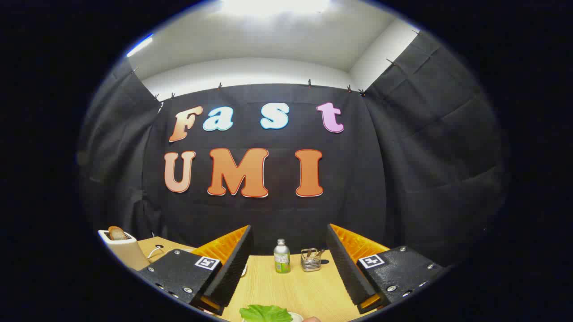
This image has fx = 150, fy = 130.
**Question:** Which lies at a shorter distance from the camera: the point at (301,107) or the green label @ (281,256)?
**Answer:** green label @ (281,256)

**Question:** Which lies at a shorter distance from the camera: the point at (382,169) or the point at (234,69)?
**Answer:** point at (382,169)

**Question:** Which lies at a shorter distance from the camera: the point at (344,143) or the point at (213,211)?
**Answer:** point at (213,211)

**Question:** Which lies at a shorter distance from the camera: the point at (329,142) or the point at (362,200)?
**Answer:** point at (362,200)

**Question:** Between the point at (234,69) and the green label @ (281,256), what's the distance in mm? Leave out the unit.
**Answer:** 2465

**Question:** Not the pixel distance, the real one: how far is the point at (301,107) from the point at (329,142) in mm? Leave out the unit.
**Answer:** 390

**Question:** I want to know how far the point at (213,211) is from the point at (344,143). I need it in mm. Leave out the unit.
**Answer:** 982

